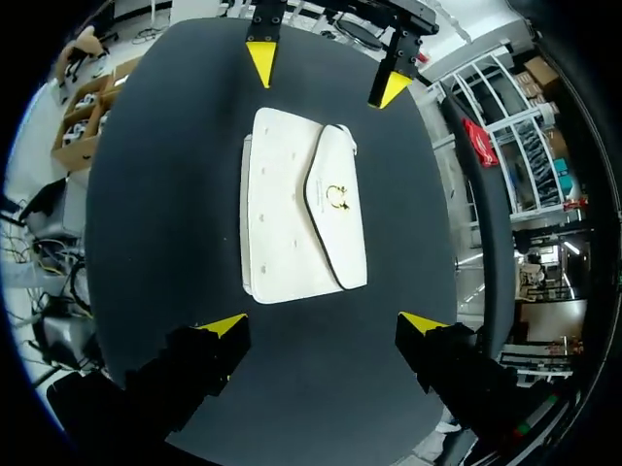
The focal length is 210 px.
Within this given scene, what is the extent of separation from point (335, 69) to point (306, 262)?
422mm

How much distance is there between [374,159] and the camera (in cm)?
33.7

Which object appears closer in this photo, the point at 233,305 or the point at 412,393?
the point at 233,305

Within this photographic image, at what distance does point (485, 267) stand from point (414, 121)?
0.744 m

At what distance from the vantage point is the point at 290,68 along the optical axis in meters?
0.276

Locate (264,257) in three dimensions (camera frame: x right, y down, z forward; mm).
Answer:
(-50, 15, 172)

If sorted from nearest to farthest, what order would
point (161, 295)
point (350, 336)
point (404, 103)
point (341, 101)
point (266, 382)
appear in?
point (161, 295)
point (266, 382)
point (350, 336)
point (341, 101)
point (404, 103)

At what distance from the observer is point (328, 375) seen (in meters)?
0.245

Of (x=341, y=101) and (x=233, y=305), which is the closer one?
(x=233, y=305)

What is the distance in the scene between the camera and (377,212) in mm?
322

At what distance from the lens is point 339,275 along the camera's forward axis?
20.3 cm

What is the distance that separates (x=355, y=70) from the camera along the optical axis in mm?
365

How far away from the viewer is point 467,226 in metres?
2.134

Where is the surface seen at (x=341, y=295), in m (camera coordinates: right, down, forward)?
(0.026, 0.074, 0.270)

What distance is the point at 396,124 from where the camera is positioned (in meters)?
0.395

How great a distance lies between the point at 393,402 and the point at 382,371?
0.340 ft

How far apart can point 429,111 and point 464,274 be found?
221.0cm

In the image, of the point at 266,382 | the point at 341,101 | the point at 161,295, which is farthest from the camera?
the point at 341,101

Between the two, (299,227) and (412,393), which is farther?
(412,393)

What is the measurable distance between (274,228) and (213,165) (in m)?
0.121

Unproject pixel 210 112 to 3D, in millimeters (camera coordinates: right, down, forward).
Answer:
(-152, -175, 207)

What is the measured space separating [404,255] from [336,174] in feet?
0.670

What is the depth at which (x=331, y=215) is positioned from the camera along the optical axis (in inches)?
8.07
